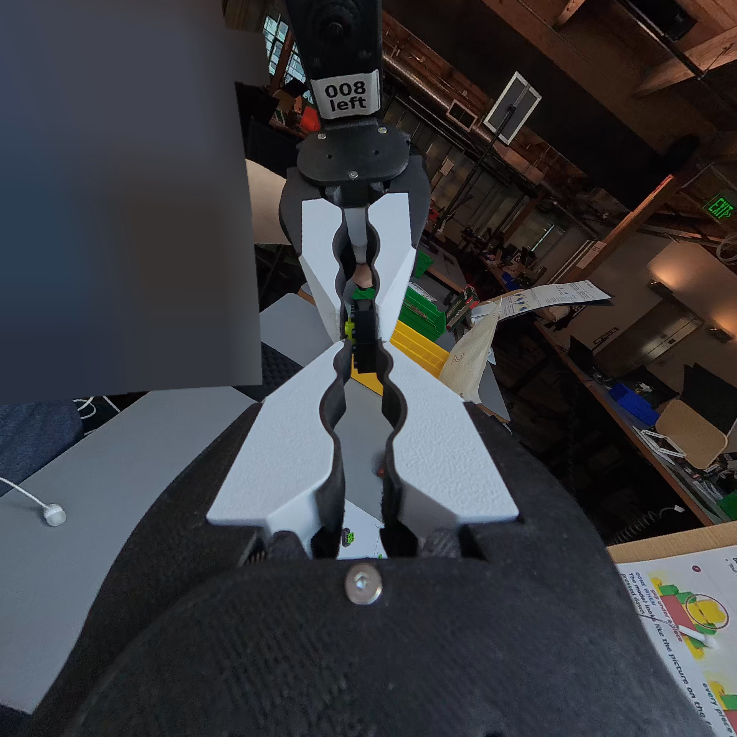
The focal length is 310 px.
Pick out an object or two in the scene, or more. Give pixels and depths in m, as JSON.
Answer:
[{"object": "black assembly", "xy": [365, 339], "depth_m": 0.145}]

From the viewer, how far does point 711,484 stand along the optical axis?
1.712 meters

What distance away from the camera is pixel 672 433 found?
1758 millimetres

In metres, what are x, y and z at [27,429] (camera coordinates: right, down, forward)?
(-0.321, 0.058, 0.291)

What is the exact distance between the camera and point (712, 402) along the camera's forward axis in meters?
1.530

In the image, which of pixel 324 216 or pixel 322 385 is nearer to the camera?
pixel 322 385

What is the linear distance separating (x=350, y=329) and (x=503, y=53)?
550.1 centimetres

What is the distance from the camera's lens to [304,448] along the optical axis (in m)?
0.080

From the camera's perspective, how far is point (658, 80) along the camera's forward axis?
3.361 meters

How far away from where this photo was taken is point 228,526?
0.206ft

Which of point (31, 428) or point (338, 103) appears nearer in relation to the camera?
point (338, 103)

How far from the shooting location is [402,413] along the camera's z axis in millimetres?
93

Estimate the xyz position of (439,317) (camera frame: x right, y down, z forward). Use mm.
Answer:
(252, -182, 1098)

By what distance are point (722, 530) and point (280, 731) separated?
526 millimetres

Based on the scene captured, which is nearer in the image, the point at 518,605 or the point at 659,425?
the point at 518,605

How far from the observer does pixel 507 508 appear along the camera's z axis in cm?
6.5

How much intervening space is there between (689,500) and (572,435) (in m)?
0.978

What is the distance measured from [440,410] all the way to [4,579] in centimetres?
37.2
